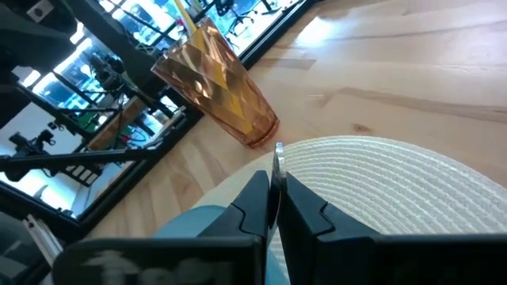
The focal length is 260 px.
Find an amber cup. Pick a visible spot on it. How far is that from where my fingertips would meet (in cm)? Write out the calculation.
Where the fingertips would meet: pixel (276, 185), depth ≈ 10.9 cm
Amber cup: pixel (200, 66), depth ≈ 27.1 cm
Forward = object depth - fingertip depth = 27.1 - 10.9 = 16.2 cm
Right of the fingertips ≈ -6.5 cm
Down from the fingertips ≈ -9.7 cm
Total distance = √(forward² + right² + down²) = √(16.2² + (-6.5)² + (-9.7)²) = 20.0 cm
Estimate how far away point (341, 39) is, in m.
0.396
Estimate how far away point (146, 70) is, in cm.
48.6
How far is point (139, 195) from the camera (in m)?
0.498
